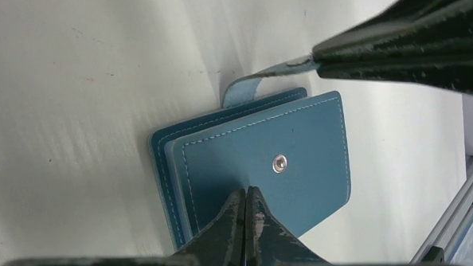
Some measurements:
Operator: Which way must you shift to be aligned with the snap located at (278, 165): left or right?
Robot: Right
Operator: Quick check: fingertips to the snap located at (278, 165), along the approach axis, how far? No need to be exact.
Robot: 2 cm
